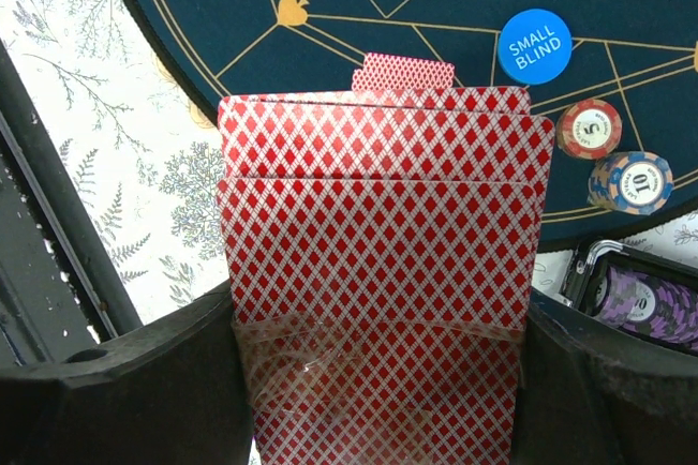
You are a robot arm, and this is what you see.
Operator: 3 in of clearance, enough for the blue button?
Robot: Yep.
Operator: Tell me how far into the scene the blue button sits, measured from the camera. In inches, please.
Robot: Approx. 12.4 in.
